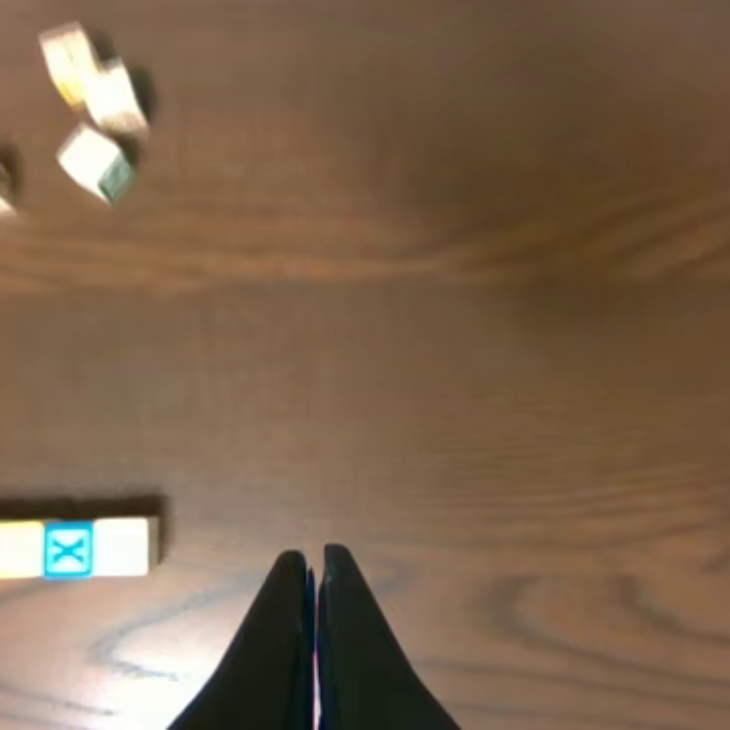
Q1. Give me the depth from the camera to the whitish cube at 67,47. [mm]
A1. 429 mm

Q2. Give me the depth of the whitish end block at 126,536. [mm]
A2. 373 mm

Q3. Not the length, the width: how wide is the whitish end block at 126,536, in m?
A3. 0.036 m

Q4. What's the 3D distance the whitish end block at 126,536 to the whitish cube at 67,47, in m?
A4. 0.315 m

